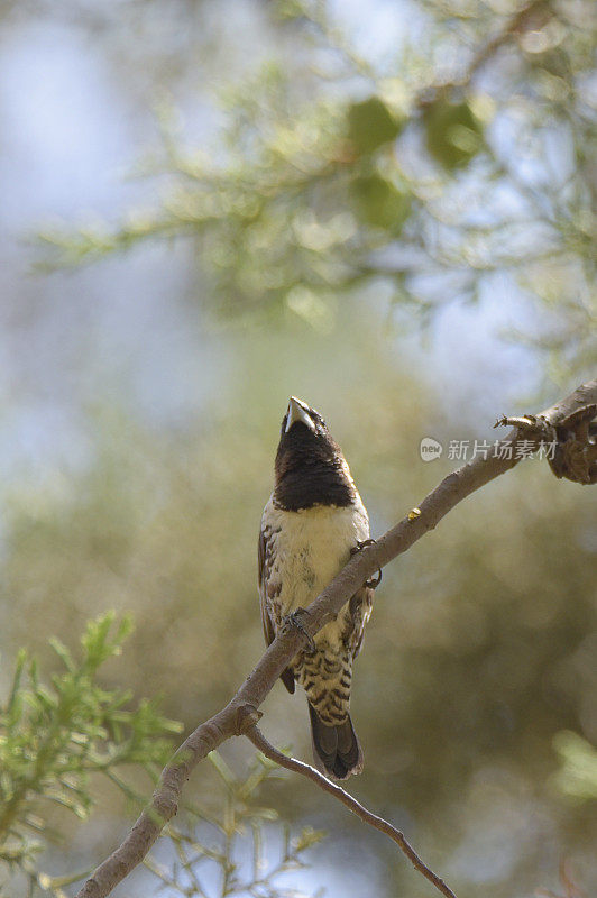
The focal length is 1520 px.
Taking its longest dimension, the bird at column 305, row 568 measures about 9.0 cm.
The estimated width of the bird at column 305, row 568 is 2.6 cm.
